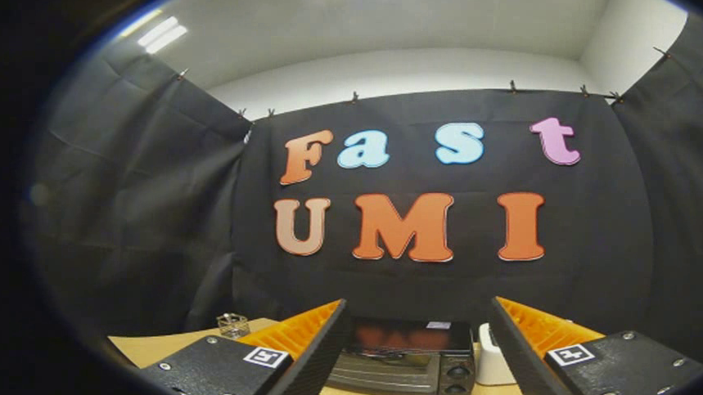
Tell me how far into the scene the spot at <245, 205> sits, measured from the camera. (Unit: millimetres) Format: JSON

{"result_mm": 1327}

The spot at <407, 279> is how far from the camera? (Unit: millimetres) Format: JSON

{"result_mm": 918}

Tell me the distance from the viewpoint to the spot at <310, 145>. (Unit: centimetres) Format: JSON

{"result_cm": 125.0}

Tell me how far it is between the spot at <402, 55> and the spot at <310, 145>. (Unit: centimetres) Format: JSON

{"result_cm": 165.5}

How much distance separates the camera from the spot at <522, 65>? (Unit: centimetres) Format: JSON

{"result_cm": 178.1}

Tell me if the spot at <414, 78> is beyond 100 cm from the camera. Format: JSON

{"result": true}

